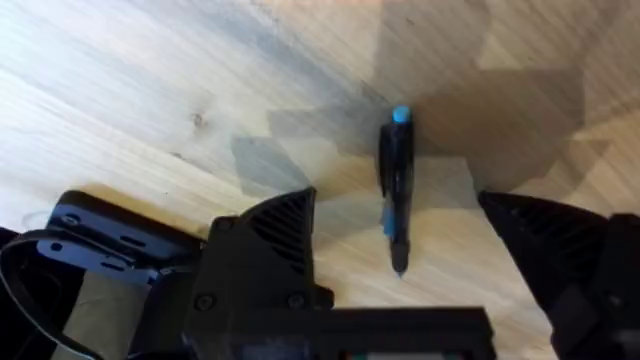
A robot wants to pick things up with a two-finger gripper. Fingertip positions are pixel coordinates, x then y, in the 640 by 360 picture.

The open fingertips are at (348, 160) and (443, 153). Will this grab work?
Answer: Yes

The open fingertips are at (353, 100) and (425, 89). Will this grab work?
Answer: No

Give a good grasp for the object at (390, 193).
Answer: [[355, 195], [435, 197]]

